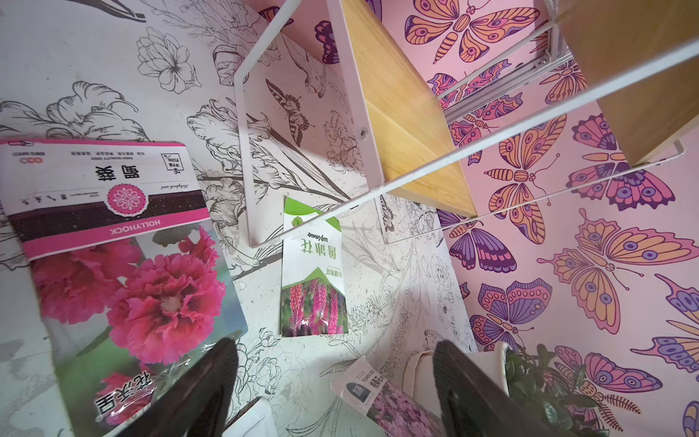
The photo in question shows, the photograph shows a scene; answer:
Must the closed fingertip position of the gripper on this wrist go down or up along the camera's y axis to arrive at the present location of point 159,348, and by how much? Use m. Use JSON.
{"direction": "down", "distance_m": 0.038}

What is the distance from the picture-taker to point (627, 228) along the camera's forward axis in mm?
565

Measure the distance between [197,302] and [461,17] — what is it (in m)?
0.67

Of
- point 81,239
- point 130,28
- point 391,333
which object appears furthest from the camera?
point 391,333

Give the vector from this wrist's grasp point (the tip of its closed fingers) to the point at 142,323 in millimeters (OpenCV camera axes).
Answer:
(-135, 20, 73)

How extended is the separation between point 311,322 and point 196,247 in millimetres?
143

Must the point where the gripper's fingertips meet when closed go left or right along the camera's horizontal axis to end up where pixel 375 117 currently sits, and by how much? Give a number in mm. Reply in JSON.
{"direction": "right", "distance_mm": 27}

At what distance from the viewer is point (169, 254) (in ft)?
0.63

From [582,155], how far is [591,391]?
536mm

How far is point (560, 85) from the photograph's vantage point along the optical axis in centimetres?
66.9

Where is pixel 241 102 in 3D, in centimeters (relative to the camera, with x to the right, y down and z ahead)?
(-11.7, -12.8, 29.7)

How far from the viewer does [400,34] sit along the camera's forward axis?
0.52 metres

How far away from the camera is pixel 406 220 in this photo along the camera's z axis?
0.58m

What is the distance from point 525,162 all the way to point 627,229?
0.834 ft

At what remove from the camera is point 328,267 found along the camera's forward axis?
1.049 feet

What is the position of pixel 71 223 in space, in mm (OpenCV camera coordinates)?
(-170, 5, 157)

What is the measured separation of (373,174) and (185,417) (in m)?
0.14

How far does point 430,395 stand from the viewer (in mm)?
353

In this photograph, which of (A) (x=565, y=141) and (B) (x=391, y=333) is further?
(A) (x=565, y=141)

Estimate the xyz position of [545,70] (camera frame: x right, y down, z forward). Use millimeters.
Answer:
(576, -376, 679)

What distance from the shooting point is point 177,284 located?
0.19m

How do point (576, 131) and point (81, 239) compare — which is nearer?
point (81, 239)

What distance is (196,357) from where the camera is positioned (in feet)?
0.61

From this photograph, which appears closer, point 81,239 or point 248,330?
point 81,239

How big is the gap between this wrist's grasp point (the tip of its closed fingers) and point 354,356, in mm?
256

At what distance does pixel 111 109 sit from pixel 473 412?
0.28m

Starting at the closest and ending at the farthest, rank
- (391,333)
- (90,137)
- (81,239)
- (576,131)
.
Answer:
1. (81,239)
2. (90,137)
3. (391,333)
4. (576,131)
